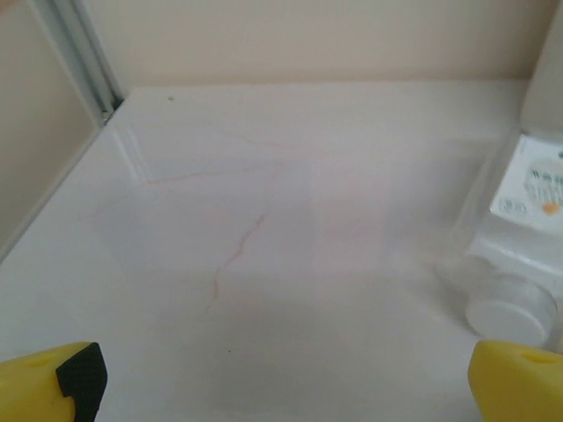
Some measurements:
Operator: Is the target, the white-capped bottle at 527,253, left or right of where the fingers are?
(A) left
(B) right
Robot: B
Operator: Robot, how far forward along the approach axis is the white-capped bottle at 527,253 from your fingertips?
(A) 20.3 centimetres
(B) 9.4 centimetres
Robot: B
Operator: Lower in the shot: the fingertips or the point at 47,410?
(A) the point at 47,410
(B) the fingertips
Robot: A
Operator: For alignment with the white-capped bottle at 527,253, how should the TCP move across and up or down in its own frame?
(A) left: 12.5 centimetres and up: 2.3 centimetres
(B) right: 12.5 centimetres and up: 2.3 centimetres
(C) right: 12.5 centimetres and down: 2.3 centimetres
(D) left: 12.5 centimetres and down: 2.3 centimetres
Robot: C
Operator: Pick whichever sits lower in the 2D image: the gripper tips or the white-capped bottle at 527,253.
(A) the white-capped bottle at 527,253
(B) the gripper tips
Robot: B
